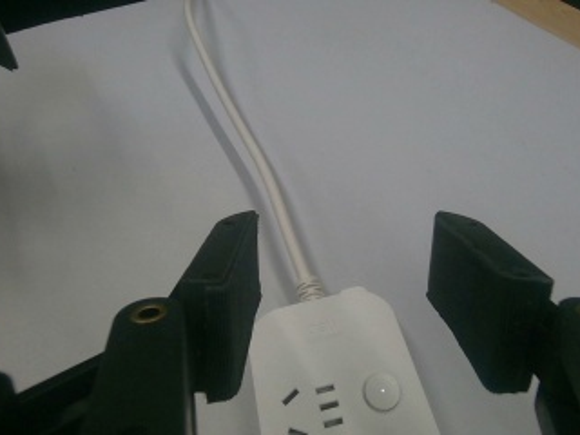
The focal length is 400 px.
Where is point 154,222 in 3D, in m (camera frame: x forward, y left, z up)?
(0.252, 0.085, -0.003)

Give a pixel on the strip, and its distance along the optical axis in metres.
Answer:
(339, 372), 0.162 metres

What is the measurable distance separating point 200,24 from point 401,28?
7.73 inches

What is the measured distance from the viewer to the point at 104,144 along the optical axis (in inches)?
11.69

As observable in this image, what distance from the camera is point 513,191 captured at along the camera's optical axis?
251 millimetres

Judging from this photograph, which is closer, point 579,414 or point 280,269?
point 579,414

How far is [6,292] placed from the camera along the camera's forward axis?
228 millimetres

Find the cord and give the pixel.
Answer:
[254, 154]

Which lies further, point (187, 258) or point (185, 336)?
point (187, 258)

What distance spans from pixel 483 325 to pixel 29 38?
0.471 metres

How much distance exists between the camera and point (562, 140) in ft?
0.897

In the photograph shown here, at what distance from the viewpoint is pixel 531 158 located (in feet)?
0.872

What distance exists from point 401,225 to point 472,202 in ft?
0.166

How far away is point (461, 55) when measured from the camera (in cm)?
33.9

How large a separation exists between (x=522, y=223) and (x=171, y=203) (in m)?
0.222

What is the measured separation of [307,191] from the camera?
0.852 feet

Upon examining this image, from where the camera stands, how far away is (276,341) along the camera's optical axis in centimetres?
17.1

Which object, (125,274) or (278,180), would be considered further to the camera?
(278,180)

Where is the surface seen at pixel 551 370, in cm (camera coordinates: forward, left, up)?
(6.5, -4.4, -2.6)
